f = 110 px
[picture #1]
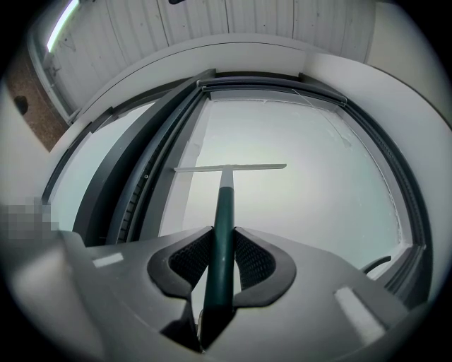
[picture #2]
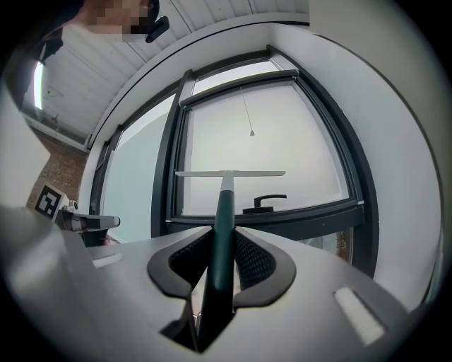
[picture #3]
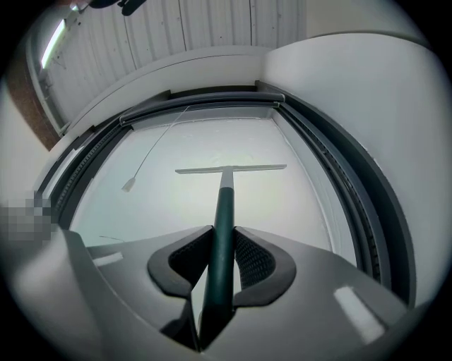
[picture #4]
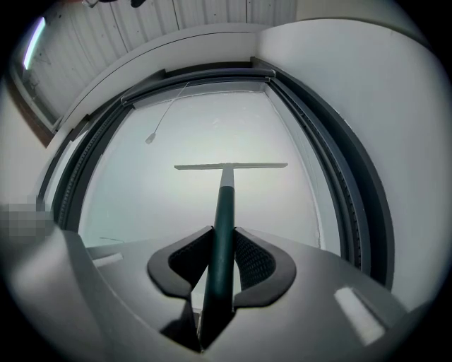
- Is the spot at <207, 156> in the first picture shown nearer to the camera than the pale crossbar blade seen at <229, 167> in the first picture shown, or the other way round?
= pale crossbar blade seen at <229, 167> in the first picture shown
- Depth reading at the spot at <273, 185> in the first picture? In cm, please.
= 21.1
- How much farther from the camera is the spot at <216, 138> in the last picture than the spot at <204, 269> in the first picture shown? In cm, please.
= 20.7
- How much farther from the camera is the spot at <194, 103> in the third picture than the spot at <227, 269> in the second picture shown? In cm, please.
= 28.7
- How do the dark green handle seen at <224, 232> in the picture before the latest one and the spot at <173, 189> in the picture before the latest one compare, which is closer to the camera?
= dark green handle seen at <224, 232> in the picture before the latest one
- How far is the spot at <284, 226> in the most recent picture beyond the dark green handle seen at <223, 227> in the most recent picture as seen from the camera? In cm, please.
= 7.7
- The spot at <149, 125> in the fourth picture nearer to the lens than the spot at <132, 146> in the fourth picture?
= Nope.
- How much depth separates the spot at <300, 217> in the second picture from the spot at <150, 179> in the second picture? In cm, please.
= 33.3
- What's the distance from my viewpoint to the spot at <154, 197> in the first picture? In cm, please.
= 16.3
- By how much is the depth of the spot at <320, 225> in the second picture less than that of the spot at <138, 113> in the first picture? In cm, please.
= 23.0
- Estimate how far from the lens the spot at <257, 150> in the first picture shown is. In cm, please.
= 26.7
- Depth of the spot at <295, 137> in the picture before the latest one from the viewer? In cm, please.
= 26.7
